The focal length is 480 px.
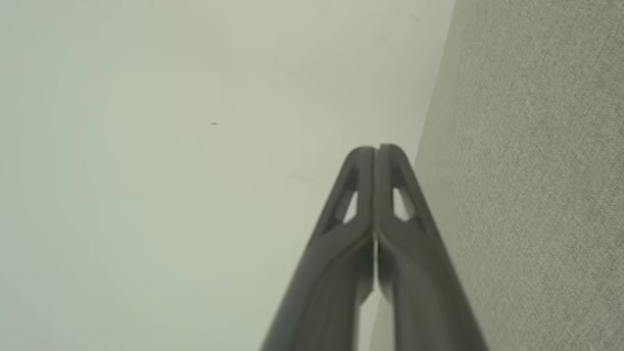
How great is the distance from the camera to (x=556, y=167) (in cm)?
22.5

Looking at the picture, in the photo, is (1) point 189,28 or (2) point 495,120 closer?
(2) point 495,120

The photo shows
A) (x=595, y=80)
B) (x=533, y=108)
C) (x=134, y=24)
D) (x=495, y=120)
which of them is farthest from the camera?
(x=134, y=24)

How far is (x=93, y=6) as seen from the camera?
1.782 ft

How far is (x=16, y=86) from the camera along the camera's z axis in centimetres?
58.3

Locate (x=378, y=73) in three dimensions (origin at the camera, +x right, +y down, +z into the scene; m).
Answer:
(0.083, -0.129, 0.593)

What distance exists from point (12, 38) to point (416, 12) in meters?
0.446

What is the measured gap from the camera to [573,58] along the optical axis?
0.711ft

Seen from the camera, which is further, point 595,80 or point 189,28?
point 189,28

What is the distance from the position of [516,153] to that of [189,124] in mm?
447

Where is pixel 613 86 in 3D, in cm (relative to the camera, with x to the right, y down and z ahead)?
(12.8, -3.8, 18.5)

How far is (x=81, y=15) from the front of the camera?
0.548 m

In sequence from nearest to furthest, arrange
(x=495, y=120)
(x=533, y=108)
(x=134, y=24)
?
1. (x=533, y=108)
2. (x=495, y=120)
3. (x=134, y=24)

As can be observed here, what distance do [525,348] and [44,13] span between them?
561 millimetres

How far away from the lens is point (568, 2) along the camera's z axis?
22.7 centimetres

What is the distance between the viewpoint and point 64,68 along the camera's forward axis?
576 millimetres

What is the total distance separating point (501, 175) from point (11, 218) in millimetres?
618

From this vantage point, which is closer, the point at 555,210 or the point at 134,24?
the point at 555,210

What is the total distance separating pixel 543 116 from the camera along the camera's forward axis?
0.242 meters

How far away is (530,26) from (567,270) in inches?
5.84

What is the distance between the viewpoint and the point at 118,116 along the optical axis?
0.609 meters

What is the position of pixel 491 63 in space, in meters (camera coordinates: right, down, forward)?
(0.128, -0.081, 0.325)

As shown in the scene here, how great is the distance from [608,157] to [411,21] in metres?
0.420
